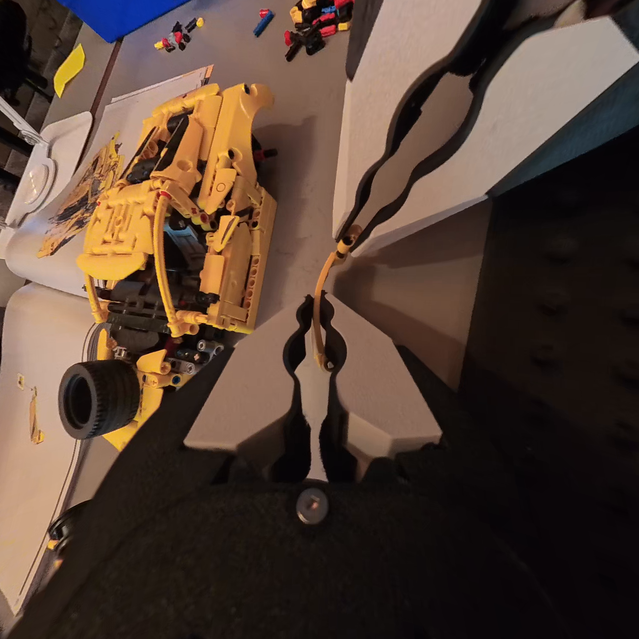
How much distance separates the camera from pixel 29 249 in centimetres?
27.9

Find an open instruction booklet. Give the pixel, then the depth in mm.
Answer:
[138,100], 329 mm

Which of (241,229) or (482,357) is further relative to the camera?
(241,229)

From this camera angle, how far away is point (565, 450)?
97 mm

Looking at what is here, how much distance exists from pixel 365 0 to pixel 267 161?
0.155m

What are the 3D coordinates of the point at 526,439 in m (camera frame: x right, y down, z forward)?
(0.079, 0.046, 0.103)

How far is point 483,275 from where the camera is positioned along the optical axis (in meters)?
0.131

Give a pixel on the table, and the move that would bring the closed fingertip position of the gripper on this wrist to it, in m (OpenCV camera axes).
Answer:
(304, 86), offset (-0.012, -0.175, 0.066)

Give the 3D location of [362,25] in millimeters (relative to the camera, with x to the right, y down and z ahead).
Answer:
(13, -89, 81)

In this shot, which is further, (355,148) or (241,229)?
(241,229)

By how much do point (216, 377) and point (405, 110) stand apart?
0.364 feet

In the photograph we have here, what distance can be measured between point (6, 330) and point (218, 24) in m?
0.414

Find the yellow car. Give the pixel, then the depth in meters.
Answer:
(179, 221), 0.167 meters

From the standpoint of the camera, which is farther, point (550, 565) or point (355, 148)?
point (355, 148)

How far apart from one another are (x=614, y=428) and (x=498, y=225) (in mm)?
93

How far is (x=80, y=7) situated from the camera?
35.7cm

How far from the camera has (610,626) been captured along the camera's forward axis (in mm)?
84

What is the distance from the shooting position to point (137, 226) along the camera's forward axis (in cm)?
15.3

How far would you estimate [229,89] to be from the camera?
179 millimetres

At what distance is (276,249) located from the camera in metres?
0.196
